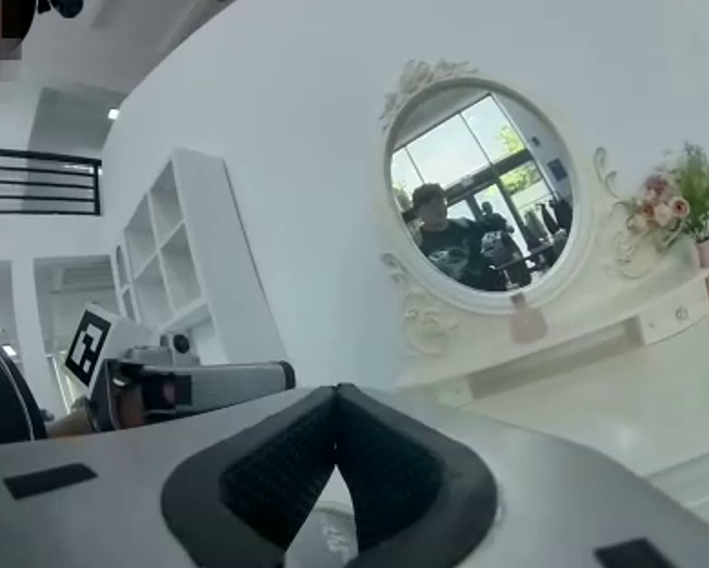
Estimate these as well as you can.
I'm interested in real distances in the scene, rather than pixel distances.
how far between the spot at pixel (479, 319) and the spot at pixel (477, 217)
Approximately 26 centimeters.
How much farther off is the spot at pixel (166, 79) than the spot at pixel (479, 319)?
Approximately 71 centimeters.
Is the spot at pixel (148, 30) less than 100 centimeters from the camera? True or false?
False.
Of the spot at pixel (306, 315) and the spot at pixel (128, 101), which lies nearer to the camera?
The spot at pixel (306, 315).
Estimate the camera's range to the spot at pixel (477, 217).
Approximately 68 centimeters.
